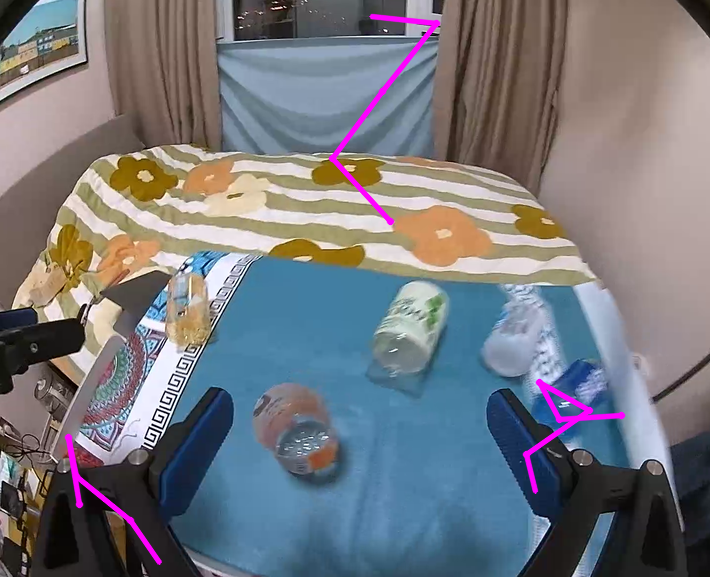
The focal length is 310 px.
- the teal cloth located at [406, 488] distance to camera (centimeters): 23.3
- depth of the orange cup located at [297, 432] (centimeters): 22.0
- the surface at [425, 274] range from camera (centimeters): 71.9
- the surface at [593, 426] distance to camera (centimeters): 25.3
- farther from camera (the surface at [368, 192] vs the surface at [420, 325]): surface at [368, 192]
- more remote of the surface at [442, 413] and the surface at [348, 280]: surface at [348, 280]
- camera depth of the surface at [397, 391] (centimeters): 30.7
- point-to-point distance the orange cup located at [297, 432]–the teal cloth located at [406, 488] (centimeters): 11.6
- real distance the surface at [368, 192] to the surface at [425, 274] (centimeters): 40.3
